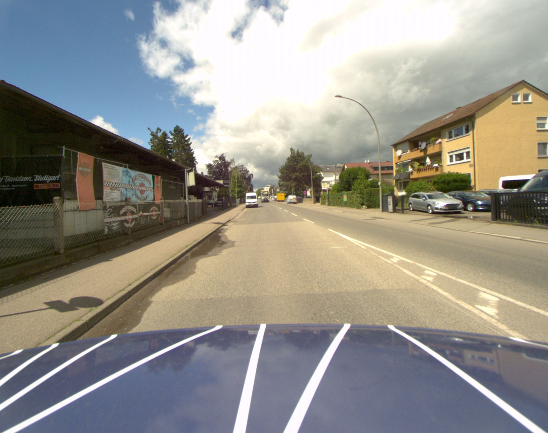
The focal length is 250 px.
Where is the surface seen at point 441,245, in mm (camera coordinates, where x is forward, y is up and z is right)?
(8155, -885, 5244)

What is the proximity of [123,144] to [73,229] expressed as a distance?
4.90 metres

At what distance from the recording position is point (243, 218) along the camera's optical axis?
21860 mm

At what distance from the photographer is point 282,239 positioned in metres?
10.0

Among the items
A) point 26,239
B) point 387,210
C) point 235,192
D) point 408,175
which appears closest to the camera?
point 26,239

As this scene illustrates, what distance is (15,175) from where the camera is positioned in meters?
6.41

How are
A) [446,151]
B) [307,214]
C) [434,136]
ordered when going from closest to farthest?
[307,214] < [446,151] < [434,136]

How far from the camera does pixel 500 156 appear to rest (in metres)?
25.8

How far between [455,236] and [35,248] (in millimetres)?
13948

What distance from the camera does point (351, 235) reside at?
10.4 m

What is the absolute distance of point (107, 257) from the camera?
22.4ft

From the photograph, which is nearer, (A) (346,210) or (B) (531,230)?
(B) (531,230)

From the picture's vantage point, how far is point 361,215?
2040 cm

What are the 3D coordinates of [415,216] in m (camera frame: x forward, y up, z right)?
(17.23, 0.05, 9.49)

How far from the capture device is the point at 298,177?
181 ft

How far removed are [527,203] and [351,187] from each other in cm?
1876

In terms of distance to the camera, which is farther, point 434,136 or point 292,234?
point 434,136

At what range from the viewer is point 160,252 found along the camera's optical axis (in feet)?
24.8

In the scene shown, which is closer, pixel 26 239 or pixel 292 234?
pixel 26 239

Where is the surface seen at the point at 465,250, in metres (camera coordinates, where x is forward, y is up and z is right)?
(7.52, -0.95, 5.52)

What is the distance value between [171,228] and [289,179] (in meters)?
49.4

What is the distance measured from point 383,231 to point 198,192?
32516 mm

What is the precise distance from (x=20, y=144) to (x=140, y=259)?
27.2 ft
